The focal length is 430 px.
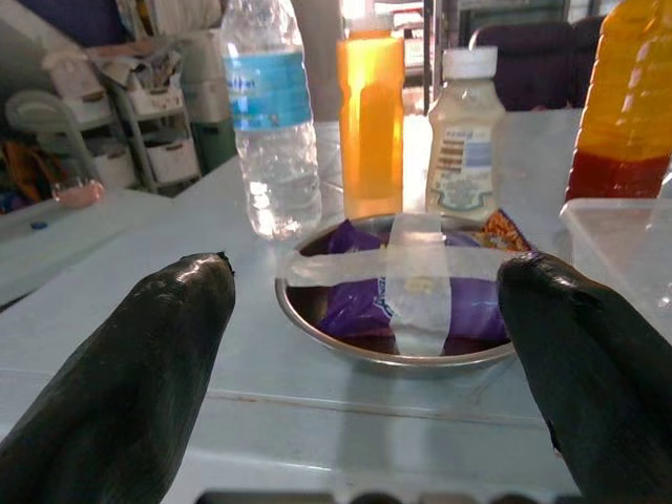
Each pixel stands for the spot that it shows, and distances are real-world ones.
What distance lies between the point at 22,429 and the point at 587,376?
0.080 metres

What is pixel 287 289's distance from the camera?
9.39 inches

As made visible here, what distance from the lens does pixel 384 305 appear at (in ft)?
0.741

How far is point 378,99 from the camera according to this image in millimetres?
325

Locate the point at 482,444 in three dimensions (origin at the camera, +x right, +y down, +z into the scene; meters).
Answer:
(0.062, 0.084, 0.185)

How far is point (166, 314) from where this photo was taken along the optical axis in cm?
6.8

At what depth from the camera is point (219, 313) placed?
3.58 inches

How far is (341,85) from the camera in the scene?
0.334 m

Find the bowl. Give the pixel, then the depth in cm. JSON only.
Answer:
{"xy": [404, 306], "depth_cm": 22.4}

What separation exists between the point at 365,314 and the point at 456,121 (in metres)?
0.179

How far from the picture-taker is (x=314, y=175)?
1.204ft

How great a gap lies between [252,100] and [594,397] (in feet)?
0.988

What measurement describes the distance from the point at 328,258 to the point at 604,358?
0.206 metres

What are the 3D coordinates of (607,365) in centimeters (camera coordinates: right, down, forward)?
(3.9, 1.7, 6.3)

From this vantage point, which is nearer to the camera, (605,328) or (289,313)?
(605,328)

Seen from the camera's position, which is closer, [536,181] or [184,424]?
[184,424]

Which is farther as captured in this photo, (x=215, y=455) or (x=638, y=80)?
(x=638, y=80)

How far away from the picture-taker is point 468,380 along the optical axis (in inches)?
8.44
